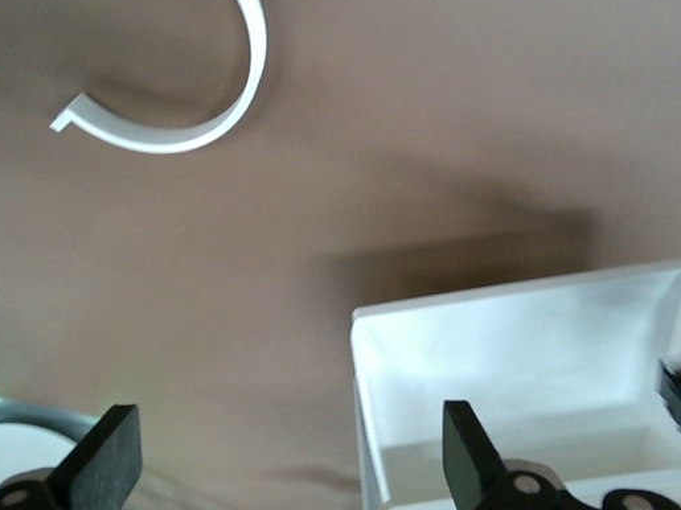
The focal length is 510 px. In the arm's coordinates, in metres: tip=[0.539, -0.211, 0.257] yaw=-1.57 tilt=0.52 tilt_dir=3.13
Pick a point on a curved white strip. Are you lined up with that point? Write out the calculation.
Curved white strip: pixel (82, 111)
Going straight down, the gripper lands at: (313, 101)
Gap right in the picture ~ -0.166 m
Gap up in the picture ~ 0.002 m
Picture right, in the arm's axes = (cos(yaw), sin(yaw)) = (cos(-1.57), sin(-1.57)) = (0.001, -1.000)
Picture up, in the arm's axes = (-sin(yaw), cos(yaw)) = (1.000, 0.001)
Move = gap right * picture right + gap up * picture up = -0.166 * (0.001, -1.000) + 0.002 * (1.000, 0.001) = (0.002, 0.166) m
New position = tip + move = (0.539, -0.211) + (0.002, 0.166) = (0.541, -0.045) m
Length of the move = sqrt(0.002**2 + 0.166**2) = 0.166 m
Lined up (within 0.02 m)? 0.166 >= 0.02, so no
